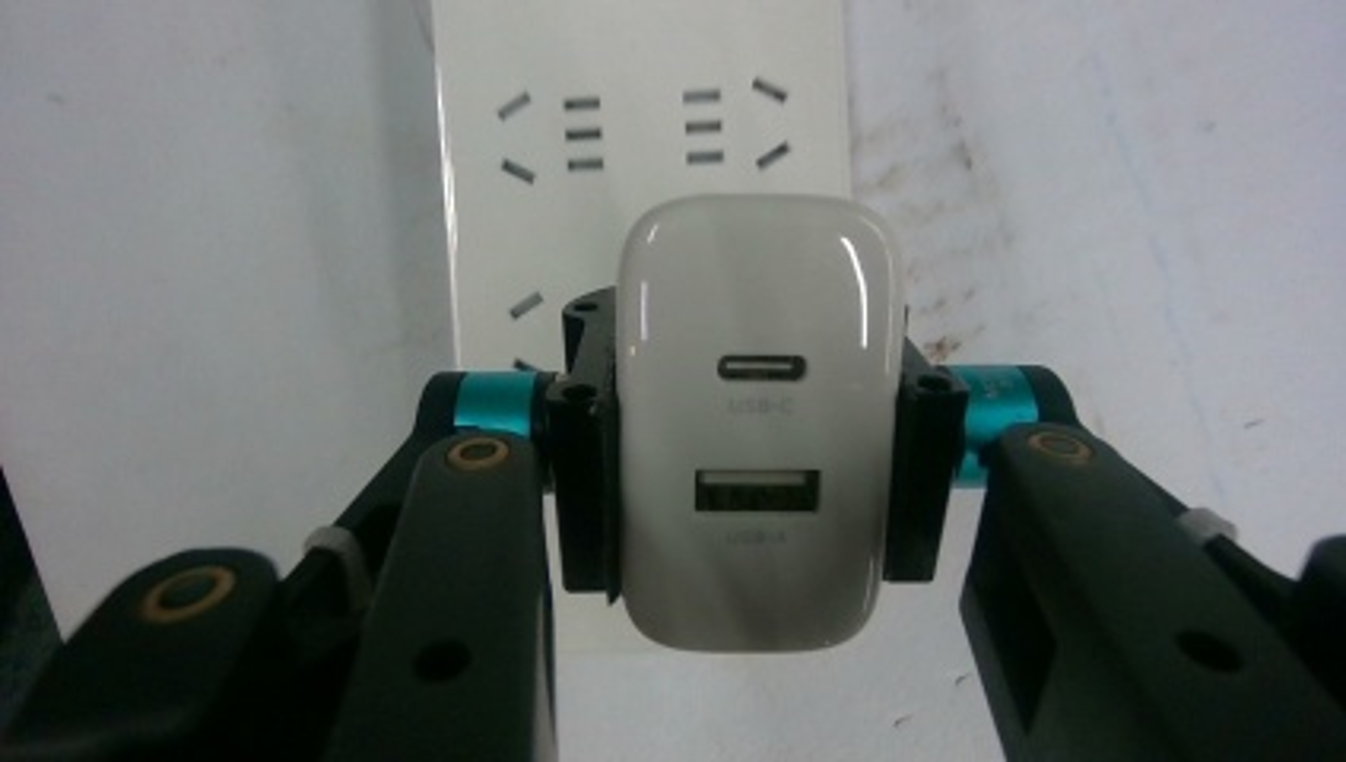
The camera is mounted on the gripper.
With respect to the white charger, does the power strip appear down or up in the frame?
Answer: up
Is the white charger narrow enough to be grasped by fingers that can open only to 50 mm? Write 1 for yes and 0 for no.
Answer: 1
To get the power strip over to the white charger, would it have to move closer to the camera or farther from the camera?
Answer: closer
